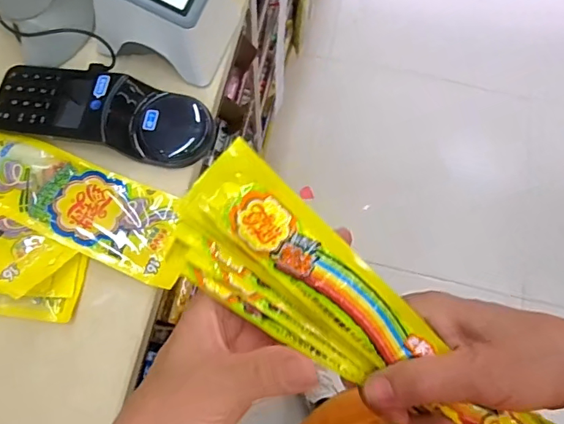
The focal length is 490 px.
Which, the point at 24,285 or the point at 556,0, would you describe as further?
the point at 556,0

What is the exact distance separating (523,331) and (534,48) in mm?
1828

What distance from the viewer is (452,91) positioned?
1542 millimetres

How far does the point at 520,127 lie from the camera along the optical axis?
1.508m

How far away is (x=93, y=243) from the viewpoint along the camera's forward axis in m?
0.424

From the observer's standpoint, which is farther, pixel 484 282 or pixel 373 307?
pixel 484 282

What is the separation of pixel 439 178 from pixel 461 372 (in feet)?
4.593

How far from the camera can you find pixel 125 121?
452 mm

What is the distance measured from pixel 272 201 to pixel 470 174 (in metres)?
1.453

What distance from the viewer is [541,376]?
26.5 cm

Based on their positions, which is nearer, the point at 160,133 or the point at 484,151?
the point at 160,133

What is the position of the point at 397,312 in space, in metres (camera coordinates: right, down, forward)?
(0.058, 0.052, 0.275)

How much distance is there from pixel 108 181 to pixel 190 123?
10.3 cm

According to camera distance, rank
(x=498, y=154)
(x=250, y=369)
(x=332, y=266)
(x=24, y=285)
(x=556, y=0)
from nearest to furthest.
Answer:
1. (x=250, y=369)
2. (x=332, y=266)
3. (x=24, y=285)
4. (x=498, y=154)
5. (x=556, y=0)

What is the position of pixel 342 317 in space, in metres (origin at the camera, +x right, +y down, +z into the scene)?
(0.029, 0.054, 0.266)

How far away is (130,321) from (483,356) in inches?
11.06

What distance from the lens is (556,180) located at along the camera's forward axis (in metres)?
1.499

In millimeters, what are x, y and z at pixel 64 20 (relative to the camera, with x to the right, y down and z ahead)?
(-221, -193, 456)

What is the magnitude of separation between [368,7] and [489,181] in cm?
67.6

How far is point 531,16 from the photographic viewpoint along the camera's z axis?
1.795 m

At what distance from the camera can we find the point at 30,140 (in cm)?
45.4

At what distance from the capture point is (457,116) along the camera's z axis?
1.554 m

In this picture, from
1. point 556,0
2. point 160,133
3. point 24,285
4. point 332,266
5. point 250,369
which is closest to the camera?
point 250,369
